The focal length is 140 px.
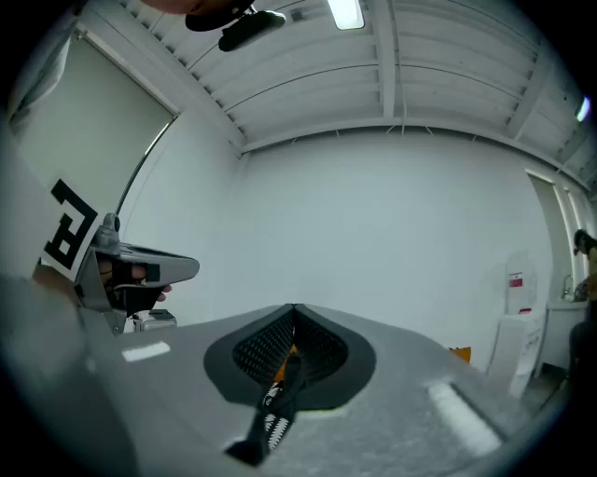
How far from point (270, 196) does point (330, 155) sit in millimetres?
766

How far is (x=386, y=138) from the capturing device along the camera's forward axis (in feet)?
3.77

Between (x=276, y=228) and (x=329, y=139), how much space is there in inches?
47.00

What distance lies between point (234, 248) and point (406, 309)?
62.44 inches

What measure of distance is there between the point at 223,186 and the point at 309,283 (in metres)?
1.54

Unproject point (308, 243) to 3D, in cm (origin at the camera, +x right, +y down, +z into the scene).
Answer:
(8.5, 5.8, 113.6)

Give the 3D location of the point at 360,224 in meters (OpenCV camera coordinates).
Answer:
(0.482, -0.096, 1.027)

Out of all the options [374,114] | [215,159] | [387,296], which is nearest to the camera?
[387,296]

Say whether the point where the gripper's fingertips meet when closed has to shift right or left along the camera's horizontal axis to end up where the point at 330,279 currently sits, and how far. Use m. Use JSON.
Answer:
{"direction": "right", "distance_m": 0.247}

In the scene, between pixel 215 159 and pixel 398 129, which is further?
pixel 215 159

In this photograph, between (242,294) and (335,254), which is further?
(242,294)

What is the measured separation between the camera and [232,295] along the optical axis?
1.25m

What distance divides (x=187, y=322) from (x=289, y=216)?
161.2 centimetres

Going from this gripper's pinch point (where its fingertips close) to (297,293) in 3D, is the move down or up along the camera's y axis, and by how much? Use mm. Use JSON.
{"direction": "down", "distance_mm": 386}

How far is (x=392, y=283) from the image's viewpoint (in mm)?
820

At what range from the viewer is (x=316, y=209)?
1.20 m

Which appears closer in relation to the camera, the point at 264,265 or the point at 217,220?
the point at 264,265

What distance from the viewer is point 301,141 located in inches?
61.44

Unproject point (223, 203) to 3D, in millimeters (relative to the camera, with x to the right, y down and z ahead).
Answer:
(-939, -417, 1635)

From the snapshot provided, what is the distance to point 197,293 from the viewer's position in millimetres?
1320

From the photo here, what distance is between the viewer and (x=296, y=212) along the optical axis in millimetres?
1266

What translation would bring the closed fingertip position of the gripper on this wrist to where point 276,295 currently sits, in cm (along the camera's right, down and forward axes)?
(-16.7, 43.6, 99.2)

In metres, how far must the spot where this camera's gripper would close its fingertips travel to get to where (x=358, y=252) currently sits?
0.98

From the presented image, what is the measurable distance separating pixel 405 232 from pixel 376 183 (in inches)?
18.59

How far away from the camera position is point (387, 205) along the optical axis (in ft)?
3.23

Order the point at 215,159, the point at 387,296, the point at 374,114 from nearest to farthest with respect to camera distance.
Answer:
the point at 387,296 → the point at 374,114 → the point at 215,159

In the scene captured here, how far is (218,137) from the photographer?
1419 millimetres
